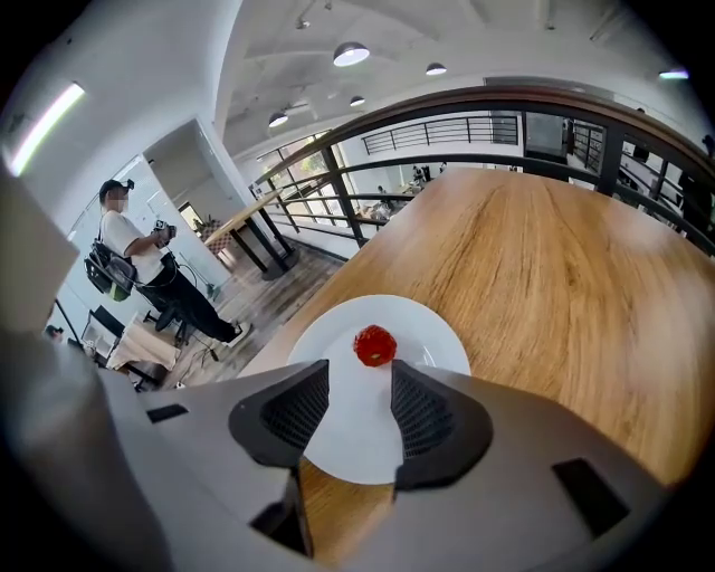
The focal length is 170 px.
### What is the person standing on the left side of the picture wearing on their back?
A backpack

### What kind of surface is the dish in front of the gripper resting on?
It is resting on a wooden tabletop with a visible grain.

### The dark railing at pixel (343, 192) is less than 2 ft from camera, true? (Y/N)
N

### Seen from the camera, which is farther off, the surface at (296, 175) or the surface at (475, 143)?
surface at (296, 175)

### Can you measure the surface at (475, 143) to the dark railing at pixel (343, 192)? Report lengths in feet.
15.9

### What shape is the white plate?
Round

